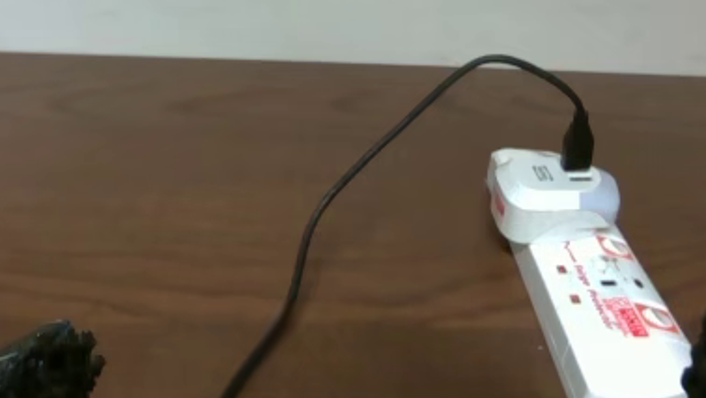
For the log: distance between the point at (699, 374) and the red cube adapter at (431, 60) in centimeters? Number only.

not found

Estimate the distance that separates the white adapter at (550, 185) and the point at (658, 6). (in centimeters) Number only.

36.5

